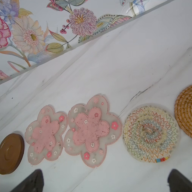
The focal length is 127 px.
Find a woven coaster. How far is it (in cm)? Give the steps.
Pixel: (151, 134)
Edge pixels: (134, 158), (165, 109)
Apparent size = sqrt((165 - 134)^2 + (158 - 109)^2) = 58 px
Real size ≈ 10.8 cm
Distance = focal length * real size / apparent size = 127 * 10.8 / 58 = 23.6 cm
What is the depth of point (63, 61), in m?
0.433
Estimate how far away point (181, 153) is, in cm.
21.8
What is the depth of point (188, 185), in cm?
7.5
